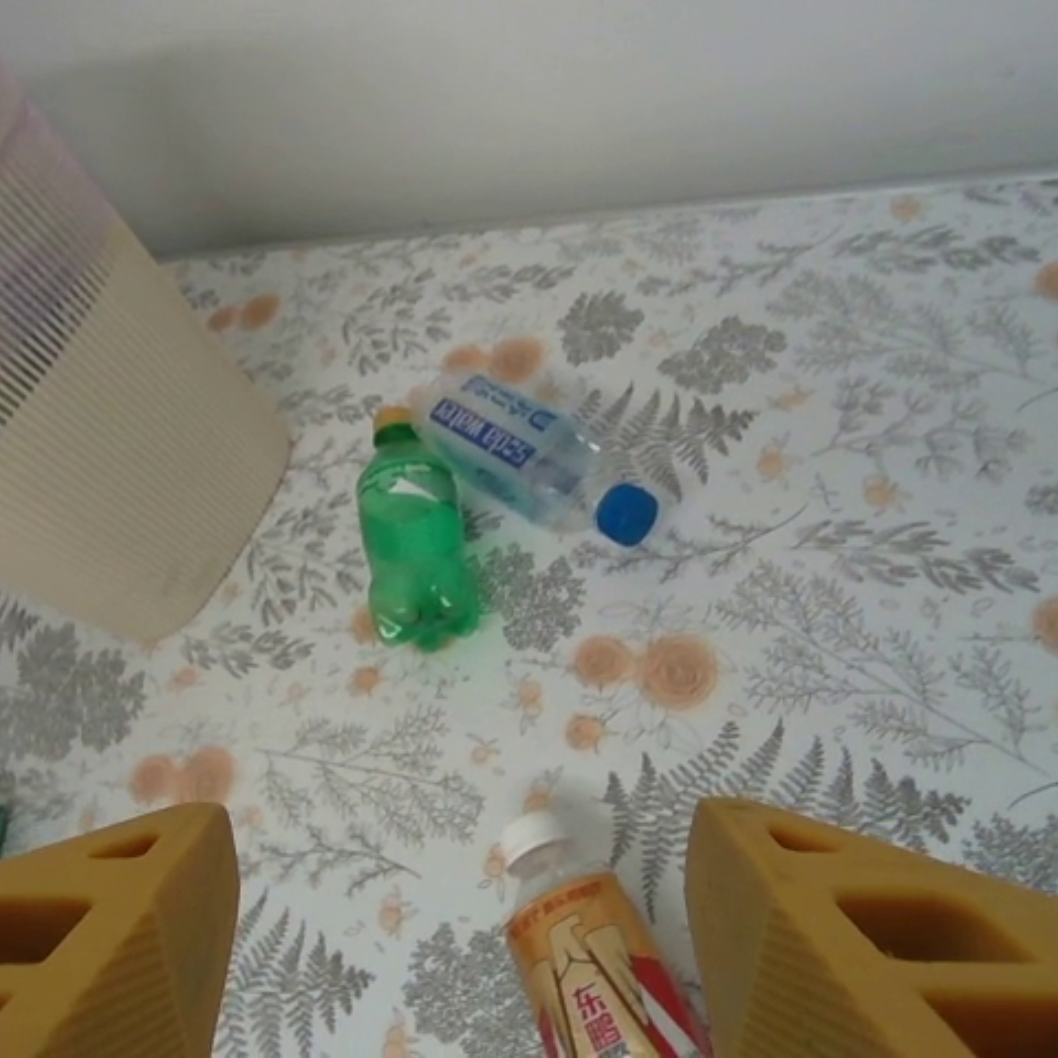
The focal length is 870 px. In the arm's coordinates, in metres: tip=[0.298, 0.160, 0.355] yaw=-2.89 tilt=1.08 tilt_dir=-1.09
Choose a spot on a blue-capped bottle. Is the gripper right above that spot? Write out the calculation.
Blue-capped bottle: pixel (521, 450)
Going straight down, the gripper lands at: (783, 1019)
Offset right in the image ≈ -0.079 m
Offset up in the image ≈ 0.276 m
Image right, in the arm's axes = (cos(yaw), sin(yaw)) = (cos(-2.89), sin(-2.89)) = (-0.969, -0.249)
Image up, in the arm's axes = (-sin(yaw), cos(yaw)) = (0.249, -0.969)
Move = offset right × image right + offset up × image up = -0.079 × (-0.969, -0.249) + 0.276 × (0.249, -0.969) = (0.145, -0.248) m
New position = tip + move = (0.298, 0.160) + (0.145, -0.248) = (0.443, -0.088) m
Distance to move = √(0.145² + (-0.248)²) = 0.287 m
Lined up (within 0.02 m)? 0.287 ≥ 0.02, so no
